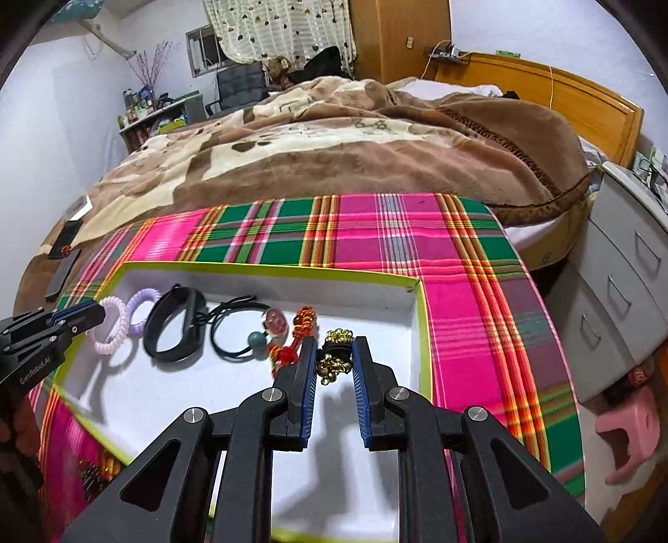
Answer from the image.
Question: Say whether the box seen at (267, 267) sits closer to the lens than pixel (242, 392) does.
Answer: No

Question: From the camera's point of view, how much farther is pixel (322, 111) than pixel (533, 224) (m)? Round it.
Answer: Approximately 0.40 m

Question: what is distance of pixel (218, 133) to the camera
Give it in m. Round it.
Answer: Approximately 0.78 m

